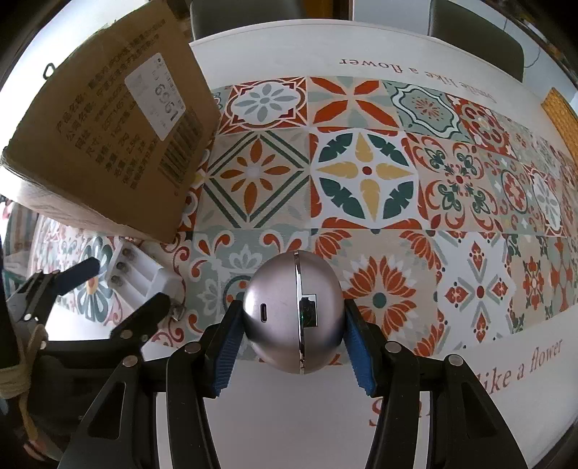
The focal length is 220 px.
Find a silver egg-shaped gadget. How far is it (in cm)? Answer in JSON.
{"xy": [293, 316], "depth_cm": 9.6}
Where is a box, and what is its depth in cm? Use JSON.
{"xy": [127, 176], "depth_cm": 9.9}
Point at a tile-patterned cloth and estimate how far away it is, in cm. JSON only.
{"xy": [440, 212], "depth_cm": 14.6}
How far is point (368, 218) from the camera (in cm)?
15.1
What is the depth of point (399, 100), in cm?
18.3
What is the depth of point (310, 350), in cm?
9.5
